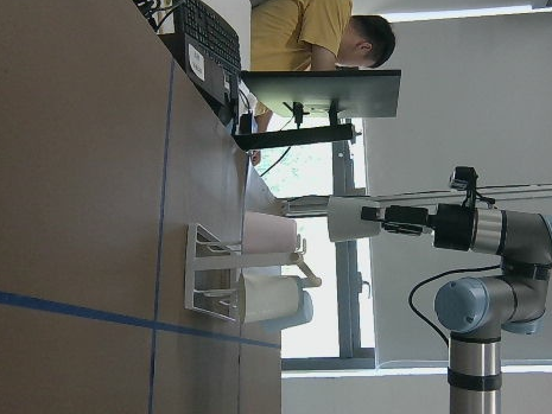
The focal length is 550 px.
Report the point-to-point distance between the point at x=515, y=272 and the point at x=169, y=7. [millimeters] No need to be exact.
779
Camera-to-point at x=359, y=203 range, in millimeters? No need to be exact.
898
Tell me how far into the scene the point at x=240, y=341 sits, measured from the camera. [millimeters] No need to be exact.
1108
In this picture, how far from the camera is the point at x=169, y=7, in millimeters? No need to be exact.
1061
